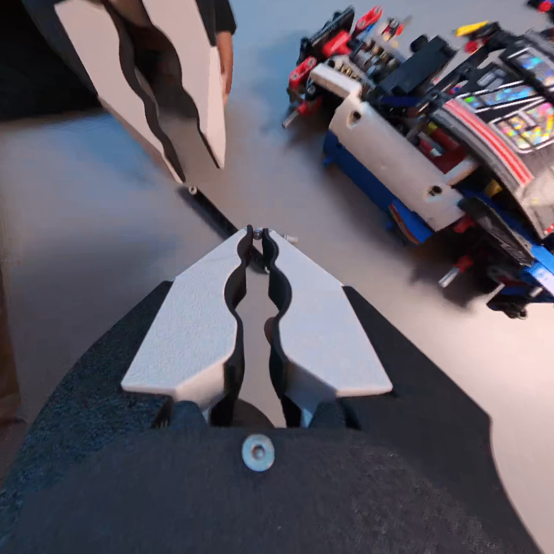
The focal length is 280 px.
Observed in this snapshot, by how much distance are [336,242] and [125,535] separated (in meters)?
0.186

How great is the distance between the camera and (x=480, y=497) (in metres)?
0.053

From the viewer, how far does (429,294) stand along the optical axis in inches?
7.98

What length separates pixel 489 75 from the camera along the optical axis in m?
0.143

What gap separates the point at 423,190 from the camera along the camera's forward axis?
16.6 centimetres

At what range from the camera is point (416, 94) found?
16.5cm

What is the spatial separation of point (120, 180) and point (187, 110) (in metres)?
0.078

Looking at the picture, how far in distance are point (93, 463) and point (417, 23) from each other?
13.09 inches

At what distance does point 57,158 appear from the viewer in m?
0.203

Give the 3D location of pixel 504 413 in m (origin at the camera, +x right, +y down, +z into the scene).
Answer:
(0.145, 0.085, 0.198)

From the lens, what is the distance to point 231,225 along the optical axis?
198 mm

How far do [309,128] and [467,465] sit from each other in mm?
217

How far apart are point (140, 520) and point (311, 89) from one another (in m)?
0.225

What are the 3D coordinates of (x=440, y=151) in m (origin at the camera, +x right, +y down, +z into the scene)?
(0.118, -0.094, 0.204)

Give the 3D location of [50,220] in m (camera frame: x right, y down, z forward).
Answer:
(-0.173, -0.045, 0.198)

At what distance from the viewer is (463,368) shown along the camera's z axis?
0.199 metres

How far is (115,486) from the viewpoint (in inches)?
1.84

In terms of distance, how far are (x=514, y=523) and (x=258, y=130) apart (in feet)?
0.752
